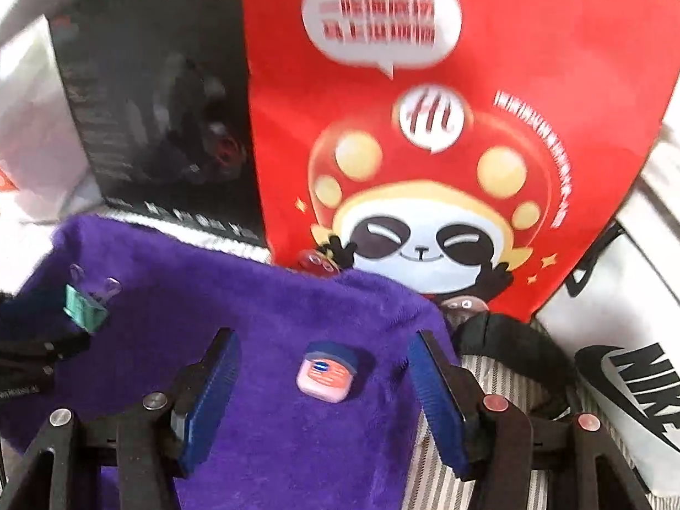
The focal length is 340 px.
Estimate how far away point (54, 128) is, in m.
0.238
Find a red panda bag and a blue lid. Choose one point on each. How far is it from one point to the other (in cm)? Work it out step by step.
Red panda bag: pixel (463, 76), depth ≈ 13.5 cm
Blue lid: pixel (319, 350), depth ≈ 21.3 cm
Offset across the image ≈ 16.2 cm
Depth offset = 21.3 - 13.5 = 7.8 cm
Straight-line distance = √(offset across the image² + depth offset²) = √(16.2² + 7.8²) = 18.0 cm
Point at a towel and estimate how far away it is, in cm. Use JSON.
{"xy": [295, 496], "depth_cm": 16.3}
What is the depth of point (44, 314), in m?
0.223
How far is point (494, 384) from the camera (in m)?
0.219
